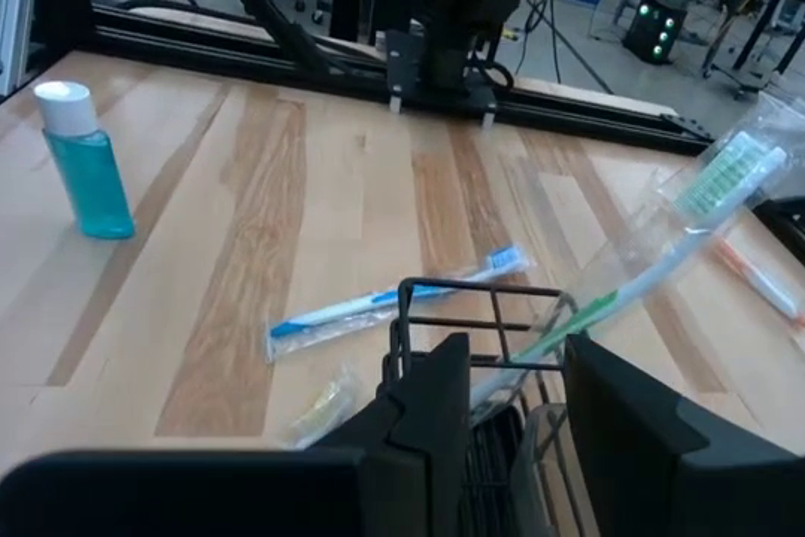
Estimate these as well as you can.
Prompt: If a scanner read this picture from top to bottom, which of the toothbrush at (506, 261) or the white cap at (64, 103) would get scanned first?
Response: the white cap

Prompt: With 12 o'clock as straight ahead, which is closer to the direction of the blue-liquid bottle at (78, 140) for a viewer in front of the camera looking back at it: 9 o'clock or 3 o'clock?
Response: 3 o'clock

Prompt: Which way, rightward or leftward in the camera's view, must the white cap at (64, 103) be slid to knock into the toothbrush at (506, 261)?
Response: rightward

Prompt: If you read the photo like a line of English text, does the blue-liquid bottle at (78, 140) come after or before the middle?
Response: before

Prompt: To separate the toothbrush at (506, 261) from the white cap at (64, 103) by inserting the gripper between them, on which side of the white cap at (64, 103) does it enter in the image, right or left?
Response: right

